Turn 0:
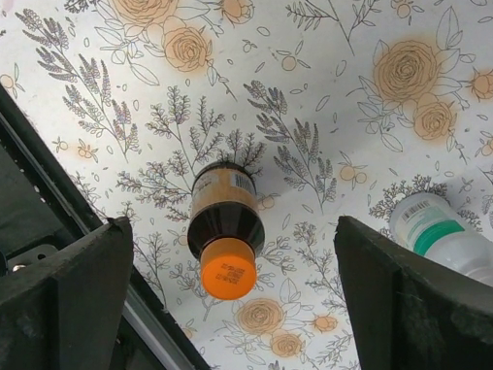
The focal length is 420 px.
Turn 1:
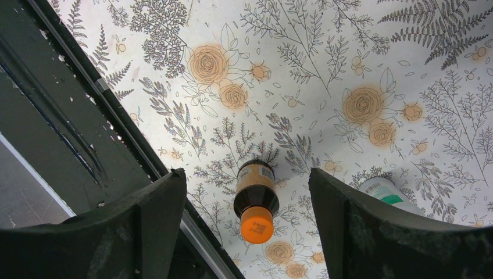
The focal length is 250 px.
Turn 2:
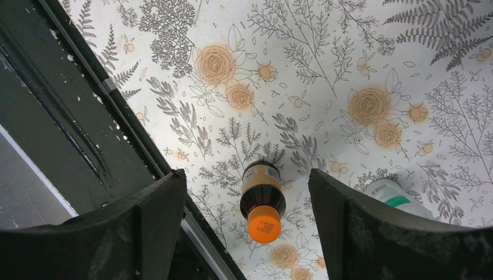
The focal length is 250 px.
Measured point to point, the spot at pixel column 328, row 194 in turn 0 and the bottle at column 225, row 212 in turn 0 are 10.4 centimetres apart.
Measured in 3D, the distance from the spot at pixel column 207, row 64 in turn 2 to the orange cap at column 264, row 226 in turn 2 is 17.1 centimetres.
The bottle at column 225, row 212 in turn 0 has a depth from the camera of 23.2 centimetres.
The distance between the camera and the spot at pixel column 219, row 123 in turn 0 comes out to 27.9 centimetres.
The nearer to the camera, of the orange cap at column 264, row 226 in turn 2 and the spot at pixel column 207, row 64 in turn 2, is the orange cap at column 264, row 226 in turn 2.
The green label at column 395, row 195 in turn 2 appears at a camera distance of 26.4 centimetres.
